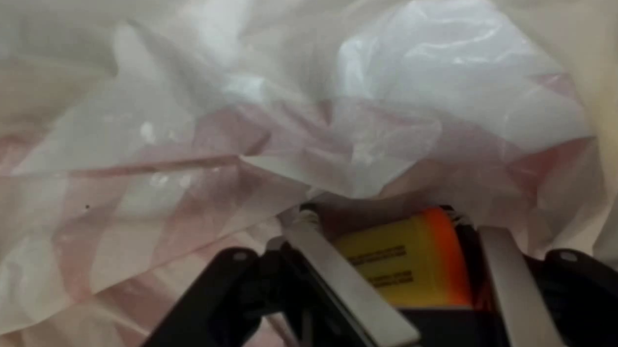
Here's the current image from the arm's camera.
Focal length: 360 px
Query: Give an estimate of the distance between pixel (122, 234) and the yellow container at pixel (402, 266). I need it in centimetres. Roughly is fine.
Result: 12cm
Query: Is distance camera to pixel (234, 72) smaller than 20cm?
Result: yep
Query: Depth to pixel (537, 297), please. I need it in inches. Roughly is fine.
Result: 4in
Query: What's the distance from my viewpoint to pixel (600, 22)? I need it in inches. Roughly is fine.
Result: 5in
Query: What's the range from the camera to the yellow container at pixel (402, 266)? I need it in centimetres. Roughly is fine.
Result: 13cm
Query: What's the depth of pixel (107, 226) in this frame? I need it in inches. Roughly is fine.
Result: 6in
